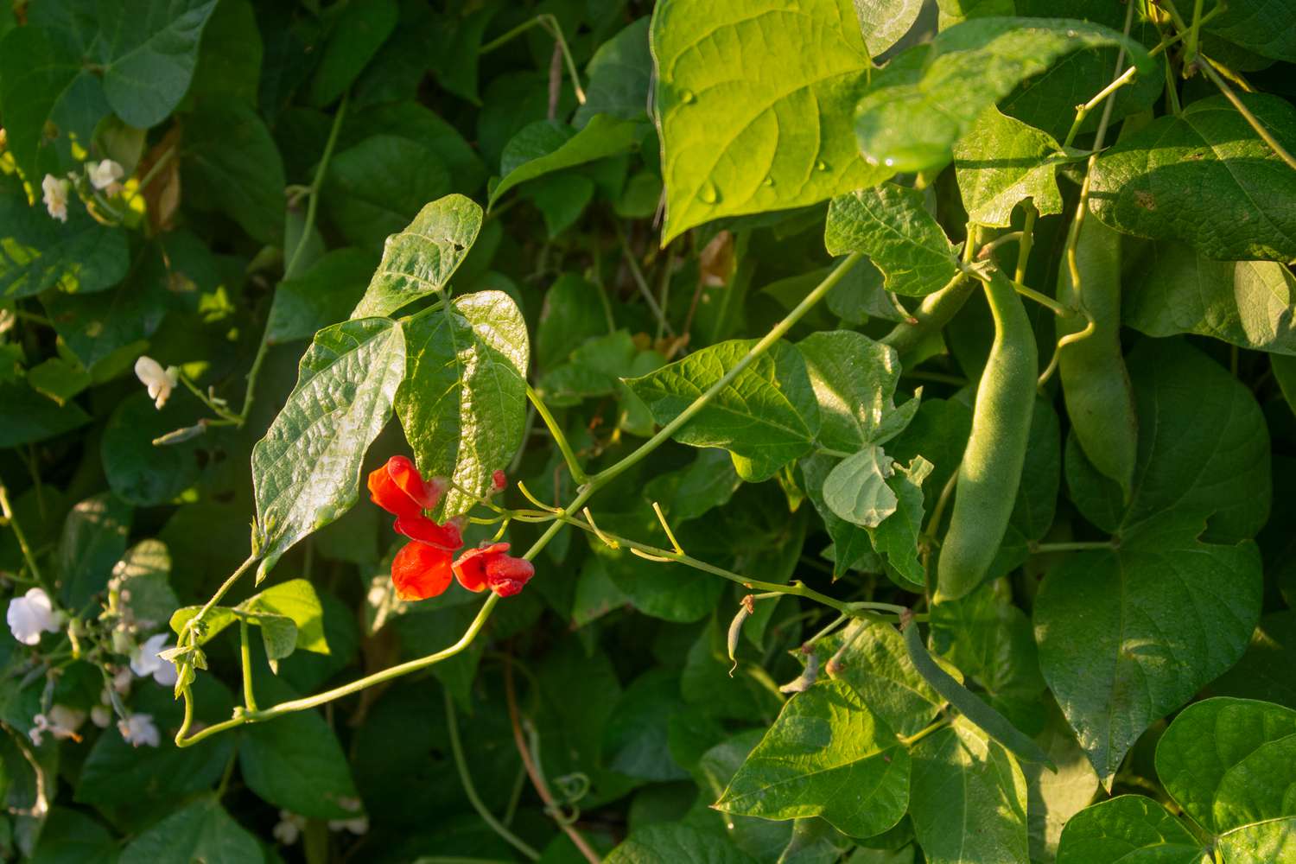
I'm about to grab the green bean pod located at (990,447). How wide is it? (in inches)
0.8
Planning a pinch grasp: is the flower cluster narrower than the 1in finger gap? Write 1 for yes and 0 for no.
0
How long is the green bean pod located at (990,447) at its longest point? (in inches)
4.6
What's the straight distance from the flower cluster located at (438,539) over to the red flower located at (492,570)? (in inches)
0.9
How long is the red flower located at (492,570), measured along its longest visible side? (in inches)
1.2
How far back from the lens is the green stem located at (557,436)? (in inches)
22.2
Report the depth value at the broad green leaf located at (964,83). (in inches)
16.1
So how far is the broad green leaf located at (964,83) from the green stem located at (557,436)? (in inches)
8.8
